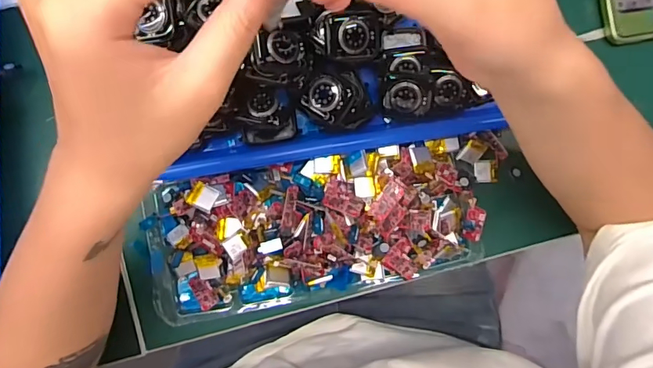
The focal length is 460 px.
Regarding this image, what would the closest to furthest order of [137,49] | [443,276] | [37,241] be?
[137,49], [37,241], [443,276]

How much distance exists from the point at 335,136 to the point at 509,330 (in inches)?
22.01

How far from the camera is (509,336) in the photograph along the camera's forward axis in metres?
0.754

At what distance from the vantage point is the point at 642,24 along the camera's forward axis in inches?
15.35

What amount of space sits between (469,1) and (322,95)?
18.5cm

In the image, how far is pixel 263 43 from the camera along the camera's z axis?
32.8 cm

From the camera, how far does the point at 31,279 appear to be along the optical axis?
239 millimetres

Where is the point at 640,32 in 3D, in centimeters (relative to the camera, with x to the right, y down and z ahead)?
(26.8, -12.9, 39.1)

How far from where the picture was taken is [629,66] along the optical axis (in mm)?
403

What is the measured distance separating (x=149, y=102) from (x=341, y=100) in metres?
0.188

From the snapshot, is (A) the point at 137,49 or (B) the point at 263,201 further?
(B) the point at 263,201

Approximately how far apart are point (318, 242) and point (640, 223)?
217 millimetres

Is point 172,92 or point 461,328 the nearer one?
point 172,92

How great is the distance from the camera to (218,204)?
34.8 cm

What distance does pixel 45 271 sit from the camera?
0.232 m

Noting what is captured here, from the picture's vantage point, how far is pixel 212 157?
0.357m

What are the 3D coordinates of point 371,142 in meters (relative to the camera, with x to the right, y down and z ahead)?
(0.036, -0.033, 0.366)

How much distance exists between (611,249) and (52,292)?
1.118 ft

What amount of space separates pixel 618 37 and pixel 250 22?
362mm

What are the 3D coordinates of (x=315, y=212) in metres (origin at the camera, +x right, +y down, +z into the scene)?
(-0.009, 0.021, 0.344)

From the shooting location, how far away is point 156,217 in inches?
14.16

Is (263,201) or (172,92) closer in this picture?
(172,92)

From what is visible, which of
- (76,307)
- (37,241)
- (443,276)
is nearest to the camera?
(37,241)
